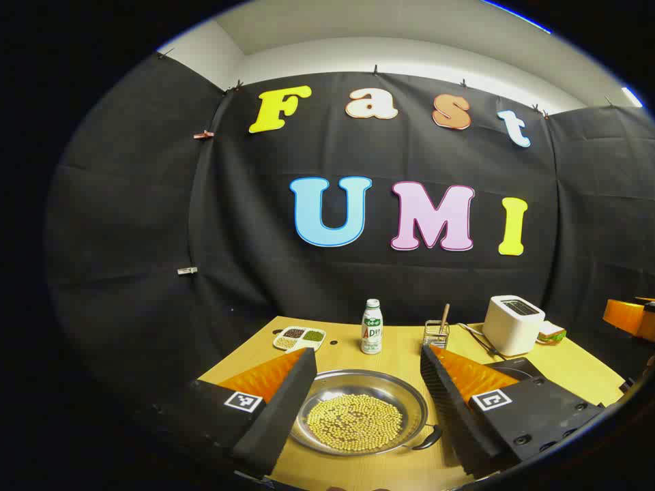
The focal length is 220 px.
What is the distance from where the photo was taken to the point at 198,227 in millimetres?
884

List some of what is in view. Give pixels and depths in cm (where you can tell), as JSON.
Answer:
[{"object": "white drink bottle", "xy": [371, 327], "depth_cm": 58.5}, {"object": "black induction cooktop", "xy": [508, 369], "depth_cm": 30.4}, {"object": "shallow steel pot", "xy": [406, 392]}, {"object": "wire utensil holder", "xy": [436, 333]}, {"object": "wooden table", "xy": [398, 357], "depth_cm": 56.4}, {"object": "black handle", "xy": [430, 439]}]

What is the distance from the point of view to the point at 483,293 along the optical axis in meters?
0.756

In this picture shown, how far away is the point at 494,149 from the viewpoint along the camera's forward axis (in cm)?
74.0

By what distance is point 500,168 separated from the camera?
2.424ft

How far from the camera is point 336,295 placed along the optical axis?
0.869 meters

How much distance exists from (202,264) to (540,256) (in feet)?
5.352

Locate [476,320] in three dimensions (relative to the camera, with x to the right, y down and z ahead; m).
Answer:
(0.651, 0.388, 0.753)

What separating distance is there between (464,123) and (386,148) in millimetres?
474

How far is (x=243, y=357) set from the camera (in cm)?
56.9

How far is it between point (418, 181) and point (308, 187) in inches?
17.79

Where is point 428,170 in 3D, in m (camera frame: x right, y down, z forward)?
(0.412, -0.367, 0.795)

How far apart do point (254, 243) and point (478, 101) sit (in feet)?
4.742

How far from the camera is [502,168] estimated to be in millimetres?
737

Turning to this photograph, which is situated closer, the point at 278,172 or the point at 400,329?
the point at 400,329

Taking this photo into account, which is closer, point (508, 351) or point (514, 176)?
point (508, 351)

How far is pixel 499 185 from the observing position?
0.741 m
